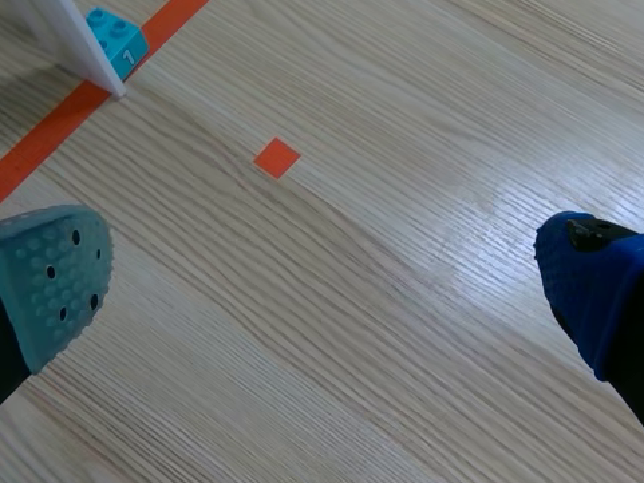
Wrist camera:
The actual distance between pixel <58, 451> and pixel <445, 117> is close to 27.0 cm.
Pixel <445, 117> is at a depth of 31.0 cm.
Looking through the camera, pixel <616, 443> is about 25.4 cm away.
